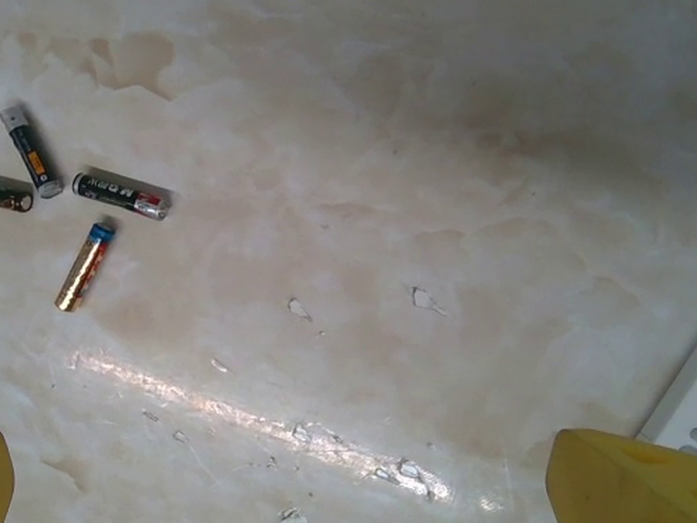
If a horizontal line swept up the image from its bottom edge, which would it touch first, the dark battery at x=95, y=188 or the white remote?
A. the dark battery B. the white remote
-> B
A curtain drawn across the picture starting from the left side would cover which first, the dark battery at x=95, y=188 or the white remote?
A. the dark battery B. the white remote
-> A
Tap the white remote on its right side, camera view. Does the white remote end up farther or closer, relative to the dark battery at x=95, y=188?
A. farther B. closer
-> B
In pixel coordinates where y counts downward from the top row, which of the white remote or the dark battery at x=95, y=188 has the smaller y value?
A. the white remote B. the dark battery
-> B
